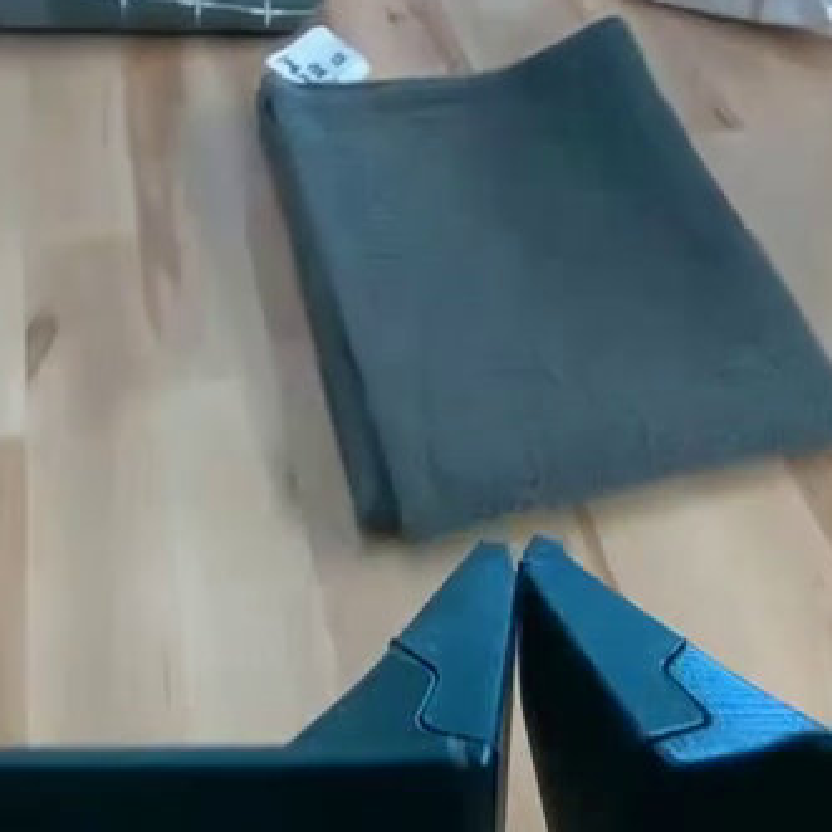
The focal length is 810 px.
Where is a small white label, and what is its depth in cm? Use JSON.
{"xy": [317, 61], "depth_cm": 41.7}
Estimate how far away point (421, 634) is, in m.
0.076
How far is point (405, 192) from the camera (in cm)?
36.8
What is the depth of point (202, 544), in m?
0.263
